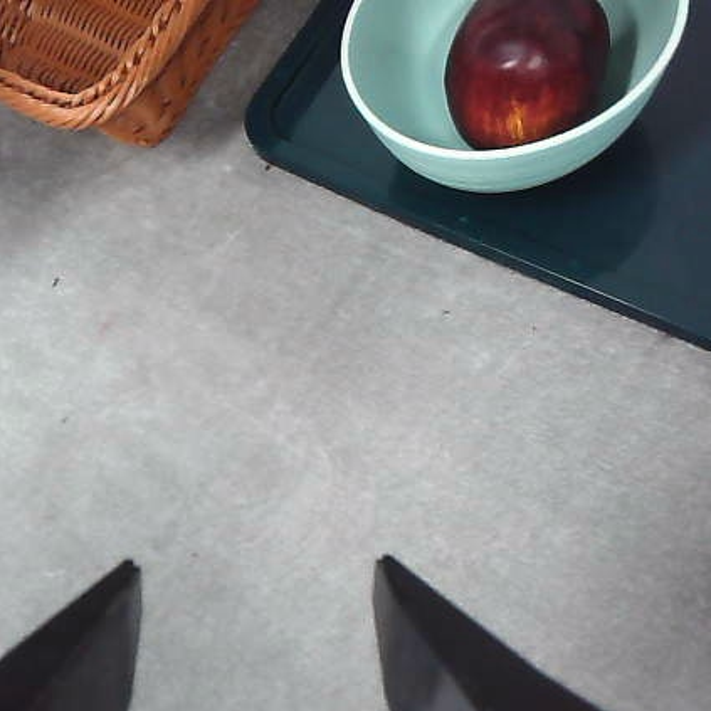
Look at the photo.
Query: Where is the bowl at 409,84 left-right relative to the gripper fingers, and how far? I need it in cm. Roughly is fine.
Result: Just about 7 cm right.
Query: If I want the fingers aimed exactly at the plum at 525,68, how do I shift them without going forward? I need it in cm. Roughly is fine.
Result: Move 10 cm right and 8 cm up.
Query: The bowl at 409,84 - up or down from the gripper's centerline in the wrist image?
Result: Nudge it up.
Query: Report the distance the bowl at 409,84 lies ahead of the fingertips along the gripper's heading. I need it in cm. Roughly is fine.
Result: Approx. 25 cm.
